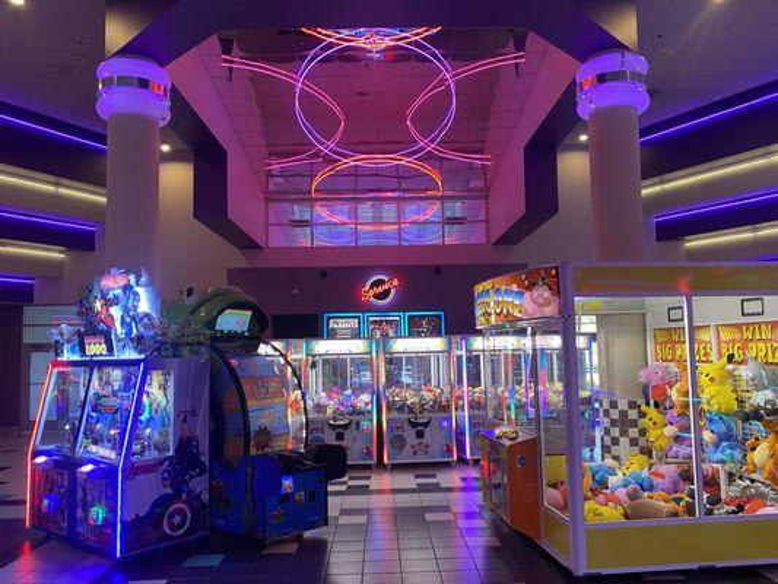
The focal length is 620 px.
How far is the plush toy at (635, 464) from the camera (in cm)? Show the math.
Endpoints: (621, 466), (650, 460)
True span: about 24.6 cm
Span in pixels = sqrt((650 - 621)^2 + (466 - 460)^2) = 30 px
Distance from the camera = focal length * true span / span in pixels = 620 * 24.6 / 30 = 508.4 cm
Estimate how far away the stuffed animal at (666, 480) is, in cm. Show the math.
Endpoints: (653, 484), (687, 484)
True span: about 27.0 cm
Span in pixels = 687 - 653 = 34 px
Distance from the camera = focal length * true span / span in pixels = 620 * 27.0 / 34 = 492.4 cm
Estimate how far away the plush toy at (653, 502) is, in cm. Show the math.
Endpoints: (624, 508), (679, 508)
True span: about 39.9 cm
Span in pixels = 679 - 624 = 55 px
Distance from the camera = focal length * true span / span in pixels = 620 * 39.9 / 55 = 449.8 cm
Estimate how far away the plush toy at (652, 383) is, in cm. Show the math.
Endpoints: (653, 362), (653, 401)
True span: about 31.1 cm
Span in pixels = 401 - 362 = 39 px
Distance from the camera = focal length * true span / span in pixels = 620 * 31.1 / 39 = 494.4 cm
